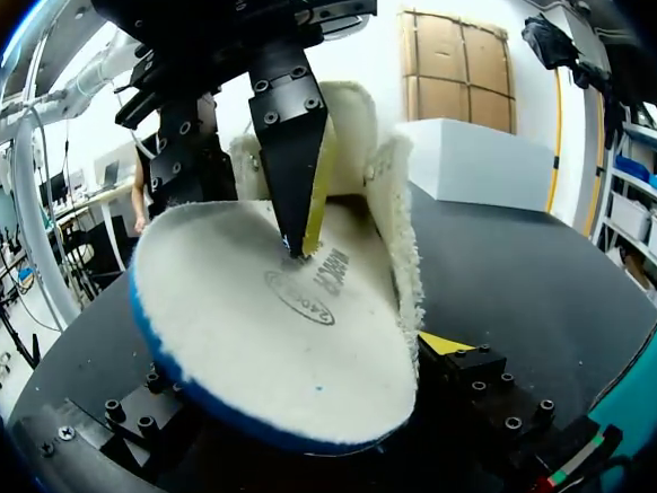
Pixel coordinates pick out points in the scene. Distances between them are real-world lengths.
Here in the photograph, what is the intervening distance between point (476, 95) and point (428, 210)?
1410 mm

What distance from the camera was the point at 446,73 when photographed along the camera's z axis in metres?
1.041

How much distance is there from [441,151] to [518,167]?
0.173 m

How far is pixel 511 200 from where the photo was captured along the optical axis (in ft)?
1.163

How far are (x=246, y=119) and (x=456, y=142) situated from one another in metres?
1.520

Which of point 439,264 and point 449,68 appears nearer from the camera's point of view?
point 439,264

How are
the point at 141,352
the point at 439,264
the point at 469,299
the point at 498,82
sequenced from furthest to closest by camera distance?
the point at 498,82 > the point at 439,264 > the point at 469,299 > the point at 141,352

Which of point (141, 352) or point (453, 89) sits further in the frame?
point (453, 89)

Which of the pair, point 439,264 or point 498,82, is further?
point 498,82

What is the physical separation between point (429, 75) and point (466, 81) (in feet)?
0.839

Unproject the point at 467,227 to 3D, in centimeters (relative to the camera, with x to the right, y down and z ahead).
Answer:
(17.7, -2.5, 26.7)

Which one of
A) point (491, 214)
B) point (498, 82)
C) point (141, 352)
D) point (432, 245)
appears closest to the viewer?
point (141, 352)

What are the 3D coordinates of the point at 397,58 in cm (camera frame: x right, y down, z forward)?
(43.3, -120.4, 112.1)

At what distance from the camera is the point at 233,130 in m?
1.460

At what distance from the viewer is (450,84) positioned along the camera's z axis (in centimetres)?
106.6

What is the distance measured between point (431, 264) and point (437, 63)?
1516mm

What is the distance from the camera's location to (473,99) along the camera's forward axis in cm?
108.1

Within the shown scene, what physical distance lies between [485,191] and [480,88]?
1.323m

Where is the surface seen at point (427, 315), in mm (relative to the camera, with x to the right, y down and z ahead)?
(62, 43, 137)

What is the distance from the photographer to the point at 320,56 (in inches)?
46.13

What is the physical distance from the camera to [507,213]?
324 millimetres

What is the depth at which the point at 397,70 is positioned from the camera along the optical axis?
1.164m

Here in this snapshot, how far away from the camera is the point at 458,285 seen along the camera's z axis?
16.1 cm
